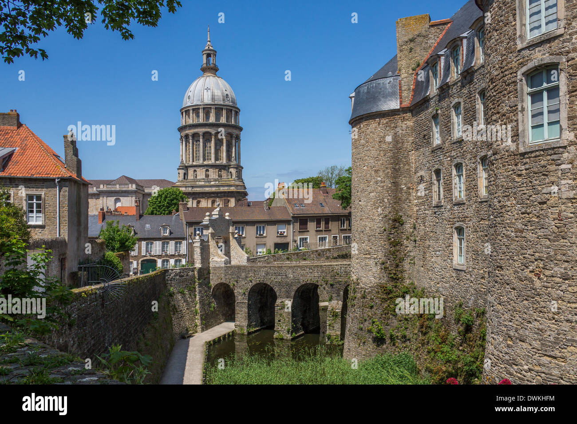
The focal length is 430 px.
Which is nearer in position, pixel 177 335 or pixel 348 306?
pixel 348 306

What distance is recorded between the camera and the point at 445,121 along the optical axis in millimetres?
15758

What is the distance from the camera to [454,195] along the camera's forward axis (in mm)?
15164

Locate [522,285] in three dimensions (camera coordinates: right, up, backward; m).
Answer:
(4.72, -1.49, -8.71)

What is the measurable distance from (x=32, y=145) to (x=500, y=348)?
22.6 m

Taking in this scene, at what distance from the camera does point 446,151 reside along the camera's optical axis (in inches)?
618

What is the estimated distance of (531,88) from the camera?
8.55m

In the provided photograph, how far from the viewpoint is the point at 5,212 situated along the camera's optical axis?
1656 centimetres

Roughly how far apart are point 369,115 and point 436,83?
10.7 ft

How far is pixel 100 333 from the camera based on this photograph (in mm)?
12516

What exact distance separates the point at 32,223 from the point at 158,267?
2468 centimetres

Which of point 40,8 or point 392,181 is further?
point 392,181

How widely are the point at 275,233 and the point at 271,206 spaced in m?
7.36

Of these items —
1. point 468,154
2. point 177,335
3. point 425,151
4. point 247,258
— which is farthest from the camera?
point 247,258

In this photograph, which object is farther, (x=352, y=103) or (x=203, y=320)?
(x=203, y=320)

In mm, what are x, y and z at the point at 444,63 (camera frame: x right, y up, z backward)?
(5763, 5484, -15930)

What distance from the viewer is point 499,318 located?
941 centimetres

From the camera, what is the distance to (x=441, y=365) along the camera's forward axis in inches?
584

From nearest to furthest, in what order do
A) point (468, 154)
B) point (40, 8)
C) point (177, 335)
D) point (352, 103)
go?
point (40, 8), point (468, 154), point (352, 103), point (177, 335)

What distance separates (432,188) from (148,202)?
222 ft

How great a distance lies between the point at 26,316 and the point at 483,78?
13.3m

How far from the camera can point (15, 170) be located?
2053 centimetres

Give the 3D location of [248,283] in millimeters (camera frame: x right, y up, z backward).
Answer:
(-2684, -4814, -29141)
